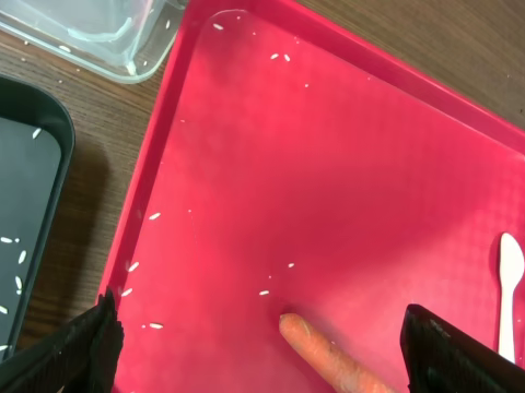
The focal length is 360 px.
how far left-right is the carrot at 345,374 relative to the hand
(Unit: centimetres) A rough figure will do. Answer in a sentence.
Answer: The lateral move that lines the hand up with the carrot at 345,374 is 6 centimeters right.
Figure out if the end effector must move up or down in its own image frame to point at the carrot at 345,374. Answer in a sentence.
Answer: To be aimed dead at the carrot at 345,374, I should move in my camera view down.
sideways move needed to align with the white spoon at 513,263, in centimetres? A rough figure will do. Answer in a sentence.
Answer: The side-to-side move that centers the gripper on the white spoon at 513,263 is 25 centimeters right.
What's the depth to the carrot at 345,374, in centimetres? A rough figure will do. Answer in a sentence.
Answer: Seen from the camera, the carrot at 345,374 lies at a depth of 24 centimeters.
Please tell me the depth of the white spoon at 513,263 as seen from the camera. (Unit: centimetres) A rough figure will do. Answer in a sentence.
Answer: From where the picture was taken, the white spoon at 513,263 is about 35 centimeters away.
